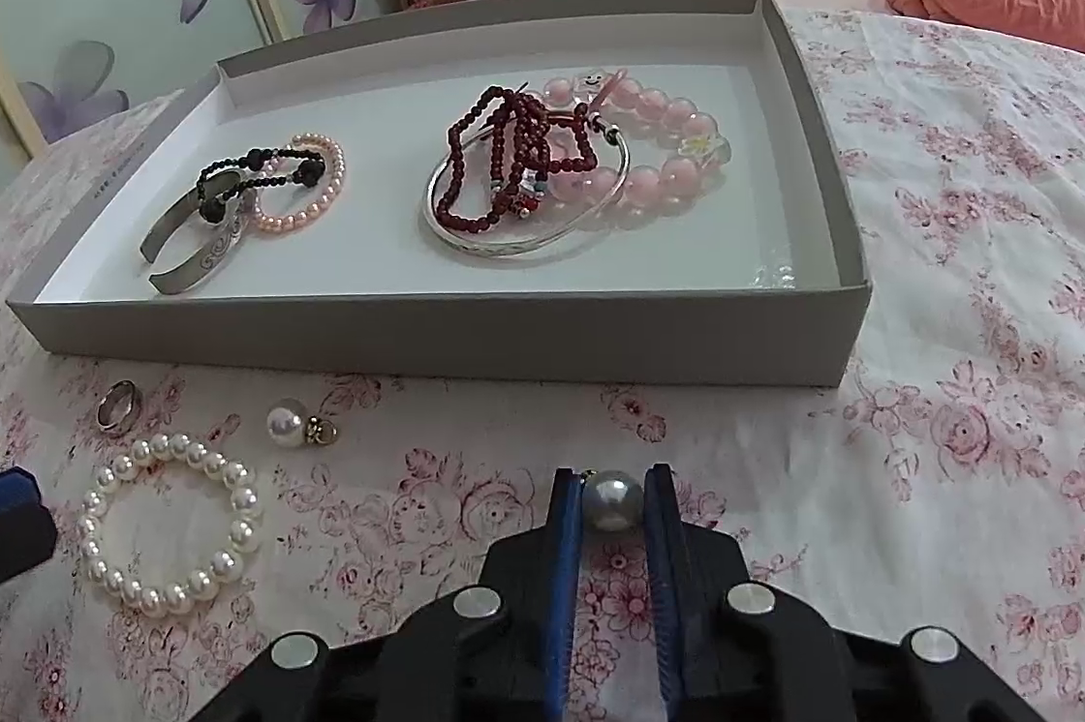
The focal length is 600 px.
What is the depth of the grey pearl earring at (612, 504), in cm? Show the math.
Actual size ≈ 1.3 cm
Edges: (612, 470), (612, 532)
Size in pixels = 532 - 470 = 62 px
Distance = focal length * actual size / size in pixels = 600 * 1.3 / 62 = 12.6 cm
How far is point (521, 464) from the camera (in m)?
0.138
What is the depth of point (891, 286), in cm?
16.2
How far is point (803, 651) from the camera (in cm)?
6.8
